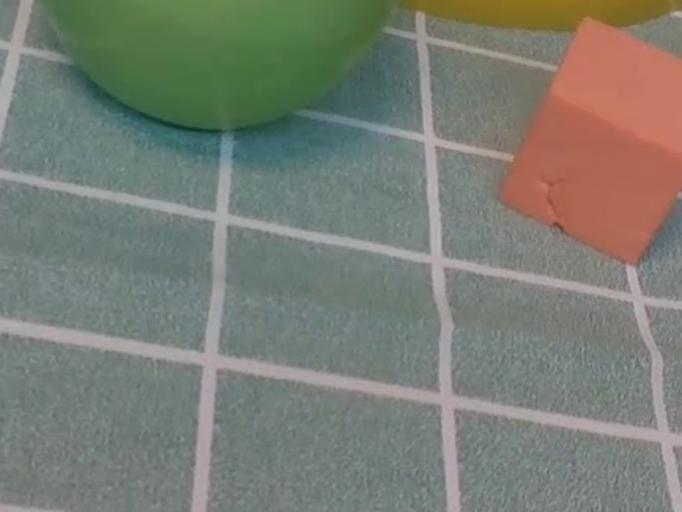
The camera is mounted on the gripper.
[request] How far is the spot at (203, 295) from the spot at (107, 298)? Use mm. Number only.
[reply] 19
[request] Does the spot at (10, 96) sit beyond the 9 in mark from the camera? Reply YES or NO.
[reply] YES
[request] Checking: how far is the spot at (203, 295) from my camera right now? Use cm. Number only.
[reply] 28.3
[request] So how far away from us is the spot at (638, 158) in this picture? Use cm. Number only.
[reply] 30.9
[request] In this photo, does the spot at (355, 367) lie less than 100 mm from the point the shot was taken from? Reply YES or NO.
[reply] NO
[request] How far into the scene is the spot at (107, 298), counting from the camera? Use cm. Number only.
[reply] 27.6
